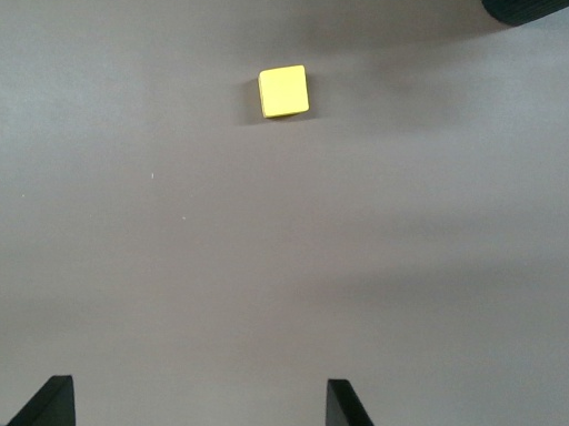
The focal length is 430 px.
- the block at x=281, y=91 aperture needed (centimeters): 5.4
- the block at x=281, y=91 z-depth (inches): 18.7
